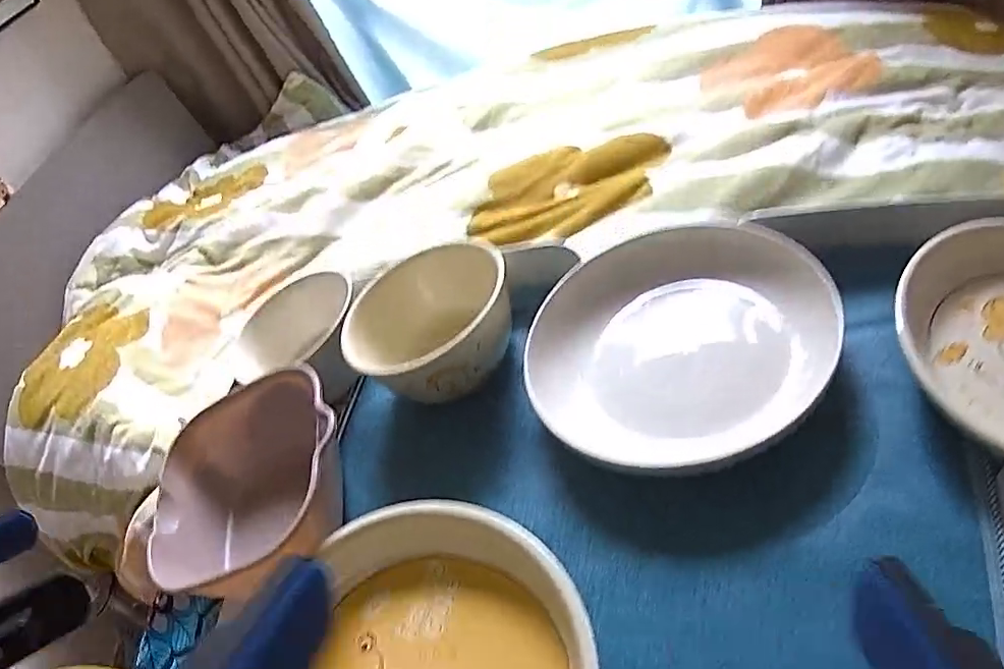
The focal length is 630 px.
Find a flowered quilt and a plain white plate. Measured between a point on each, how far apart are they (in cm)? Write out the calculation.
Flowered quilt: at (599, 140), depth ≈ 87.0 cm
Plain white plate: at (678, 350), depth ≈ 35.2 cm
Offset across the image ≈ 34.3 cm
Depth offset = 87.0 - 35.2 = 51.8 cm
Straight-line distance = √(offset across the image² + depth offset²) = √(34.3² + 51.8²) = 62.1 cm
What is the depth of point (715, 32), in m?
0.96
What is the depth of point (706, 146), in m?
0.79
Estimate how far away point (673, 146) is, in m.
0.82
